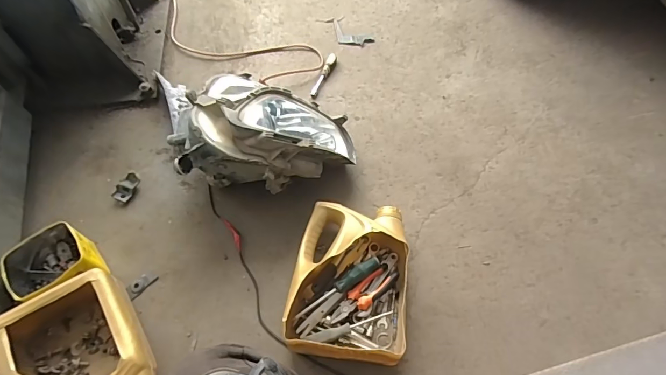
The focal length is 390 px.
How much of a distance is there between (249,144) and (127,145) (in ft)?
1.382

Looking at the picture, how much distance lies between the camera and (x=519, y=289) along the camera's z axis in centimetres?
75.0

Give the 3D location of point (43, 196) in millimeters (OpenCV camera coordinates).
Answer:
(-678, 22, 909)

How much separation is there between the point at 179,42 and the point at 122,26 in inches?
6.32

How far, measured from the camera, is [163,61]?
112.5 centimetres

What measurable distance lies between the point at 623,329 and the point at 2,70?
1461mm

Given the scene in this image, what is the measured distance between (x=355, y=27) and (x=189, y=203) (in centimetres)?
72.9

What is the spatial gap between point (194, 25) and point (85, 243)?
77.4 centimetres

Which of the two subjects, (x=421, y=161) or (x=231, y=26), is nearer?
(x=421, y=161)

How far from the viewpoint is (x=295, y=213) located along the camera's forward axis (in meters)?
0.865

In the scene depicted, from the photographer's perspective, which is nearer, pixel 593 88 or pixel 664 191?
pixel 664 191

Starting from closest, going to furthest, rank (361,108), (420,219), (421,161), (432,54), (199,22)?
(420,219)
(421,161)
(361,108)
(432,54)
(199,22)

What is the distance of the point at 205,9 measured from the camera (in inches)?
50.24

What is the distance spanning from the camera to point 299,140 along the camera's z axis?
75.1 centimetres

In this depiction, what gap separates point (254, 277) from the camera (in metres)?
0.780

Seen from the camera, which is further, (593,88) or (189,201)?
(593,88)

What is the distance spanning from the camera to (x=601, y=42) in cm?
112.4

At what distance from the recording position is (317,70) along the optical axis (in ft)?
3.616

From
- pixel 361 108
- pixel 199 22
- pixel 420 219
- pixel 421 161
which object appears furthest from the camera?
pixel 199 22

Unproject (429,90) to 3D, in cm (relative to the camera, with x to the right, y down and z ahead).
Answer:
(25.5, -25.5, 103.7)

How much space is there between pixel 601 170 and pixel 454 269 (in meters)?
0.443

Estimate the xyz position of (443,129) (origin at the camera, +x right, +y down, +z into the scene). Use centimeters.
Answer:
(27.6, -14.5, 97.5)

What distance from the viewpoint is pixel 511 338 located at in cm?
69.9
